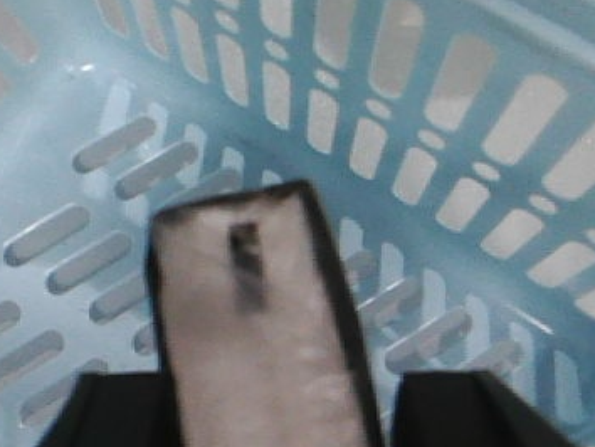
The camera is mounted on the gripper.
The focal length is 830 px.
Length of the straight line joining the surface at column 194, row 372 and the surface at column 496, row 365? No need to be exact.
Answer:
Around 0.24 meters, point to point.
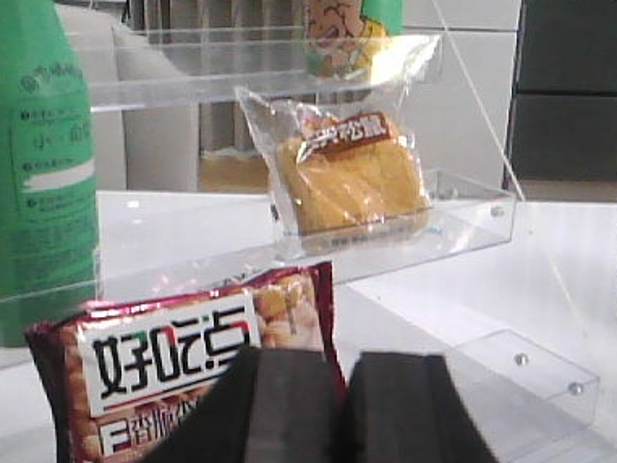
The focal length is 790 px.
Length of the straight line joining the surface at column 447, row 230 and the surface at column 543, row 314? No need to be exact.
Answer:
Around 0.20 meters, point to point.
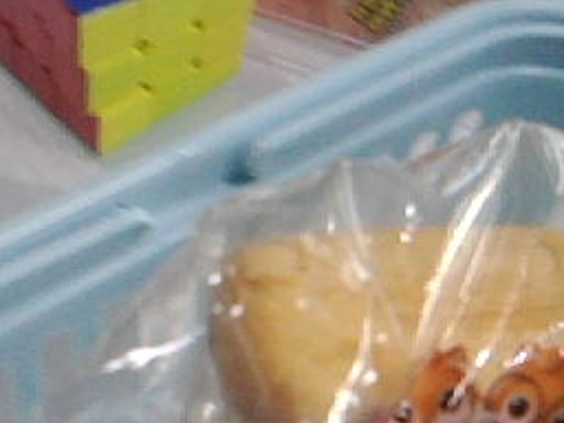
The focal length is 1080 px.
Length of the straight line joining the surface at column 56, row 280 and the surface at column 353, row 120? No need to be exact.
Answer:
Around 0.10 meters, point to point.
